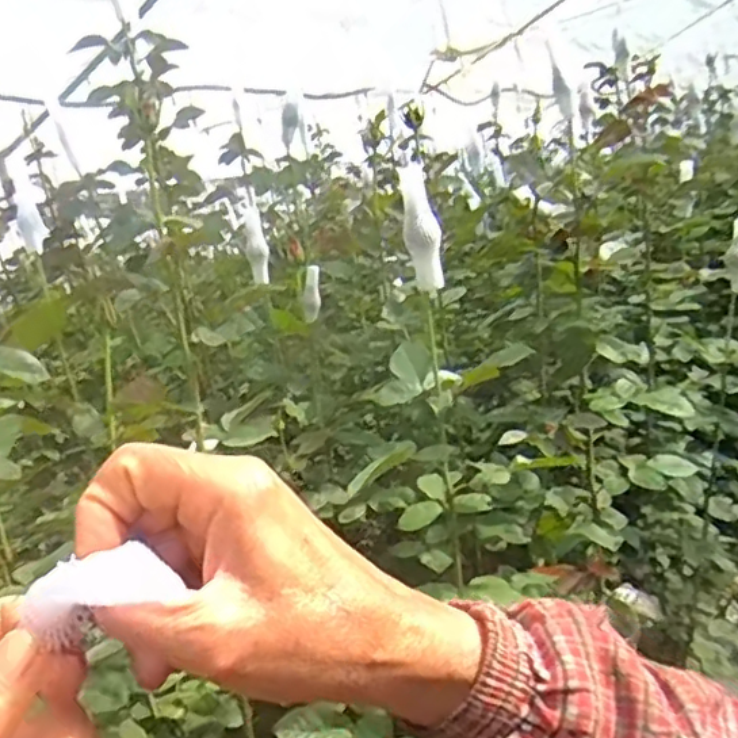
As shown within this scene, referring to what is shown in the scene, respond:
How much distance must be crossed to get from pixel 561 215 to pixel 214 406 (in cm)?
52.7

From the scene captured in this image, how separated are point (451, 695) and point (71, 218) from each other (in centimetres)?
94.0

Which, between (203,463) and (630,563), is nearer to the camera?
(203,463)

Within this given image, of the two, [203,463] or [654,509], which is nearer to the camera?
[203,463]

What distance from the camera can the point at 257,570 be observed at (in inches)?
10.16

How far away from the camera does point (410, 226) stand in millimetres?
632

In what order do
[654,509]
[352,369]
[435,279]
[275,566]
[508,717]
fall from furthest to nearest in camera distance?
[654,509]
[352,369]
[435,279]
[508,717]
[275,566]

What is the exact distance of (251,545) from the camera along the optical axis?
260 millimetres

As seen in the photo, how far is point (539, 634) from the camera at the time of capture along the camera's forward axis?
313mm

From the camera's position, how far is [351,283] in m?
1.133

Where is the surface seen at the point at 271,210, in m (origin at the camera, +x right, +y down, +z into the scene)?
(-0.180, -0.290, 1.400)

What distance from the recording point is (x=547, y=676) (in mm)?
295

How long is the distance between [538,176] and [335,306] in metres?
0.374

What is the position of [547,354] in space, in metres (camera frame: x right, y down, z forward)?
(0.231, -0.019, 1.018)

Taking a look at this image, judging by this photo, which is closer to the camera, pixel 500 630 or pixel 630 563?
pixel 500 630

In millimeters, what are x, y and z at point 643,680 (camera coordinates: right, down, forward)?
(109, 125, 312)

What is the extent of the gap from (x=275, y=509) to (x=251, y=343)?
770mm

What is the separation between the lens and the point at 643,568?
1.254 metres

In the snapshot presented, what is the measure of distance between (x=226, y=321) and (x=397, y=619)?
2.723ft

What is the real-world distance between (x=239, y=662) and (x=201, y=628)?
0.017 m

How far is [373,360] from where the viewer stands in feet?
2.974

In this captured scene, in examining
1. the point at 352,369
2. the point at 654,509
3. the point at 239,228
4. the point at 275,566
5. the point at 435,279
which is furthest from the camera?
the point at 654,509

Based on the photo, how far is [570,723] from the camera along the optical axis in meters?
0.282
